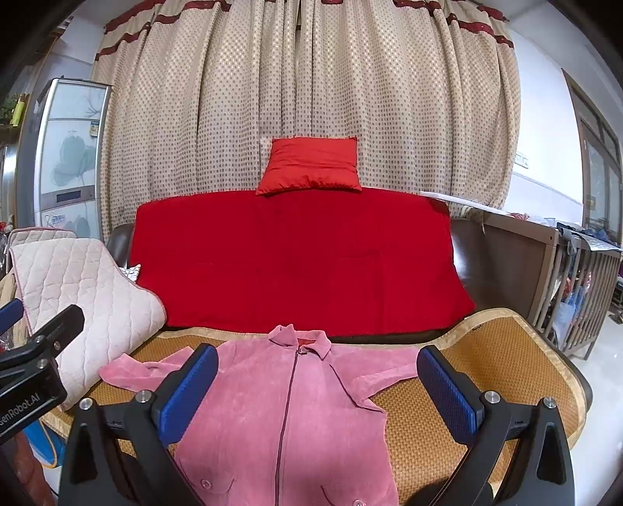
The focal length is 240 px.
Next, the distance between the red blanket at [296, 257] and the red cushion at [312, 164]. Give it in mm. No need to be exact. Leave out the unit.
430

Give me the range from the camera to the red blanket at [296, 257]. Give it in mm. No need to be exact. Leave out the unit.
852

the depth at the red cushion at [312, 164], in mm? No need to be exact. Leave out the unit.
956

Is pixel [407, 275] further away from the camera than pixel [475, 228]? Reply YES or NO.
NO.

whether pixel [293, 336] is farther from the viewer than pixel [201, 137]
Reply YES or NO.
NO.

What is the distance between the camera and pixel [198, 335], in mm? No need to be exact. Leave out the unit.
728

